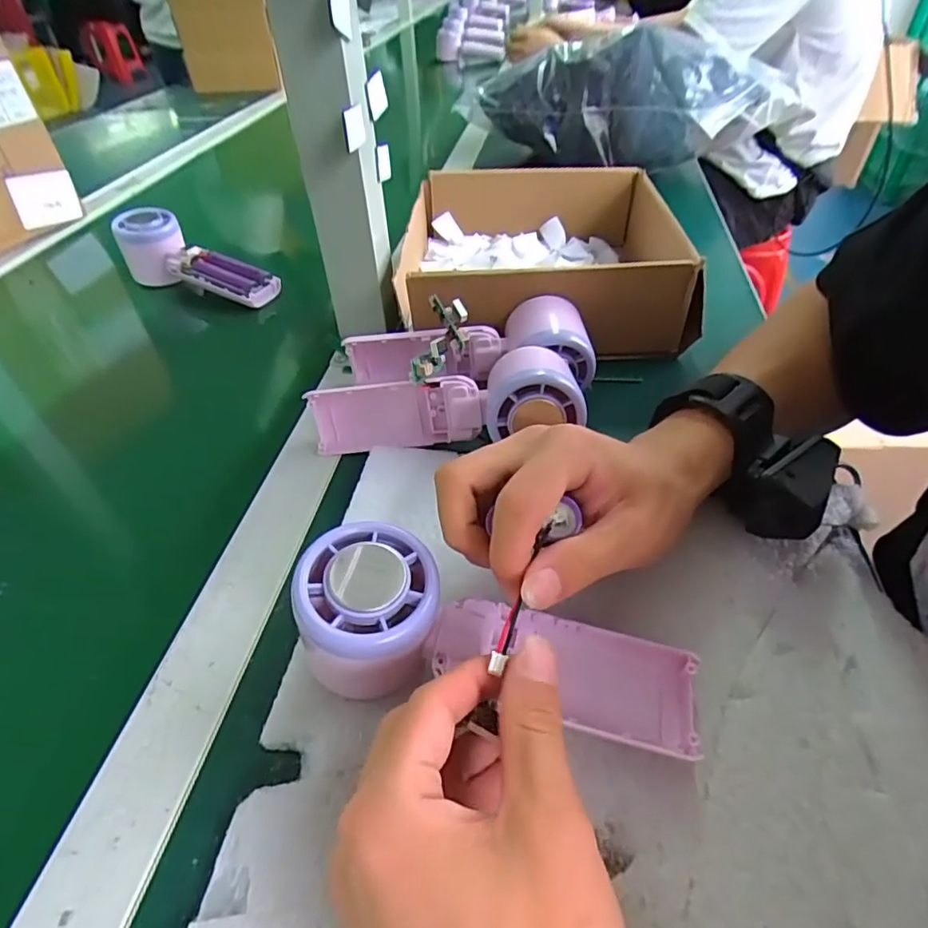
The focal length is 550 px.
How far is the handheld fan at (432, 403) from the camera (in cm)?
34.0
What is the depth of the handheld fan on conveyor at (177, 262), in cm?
52.5
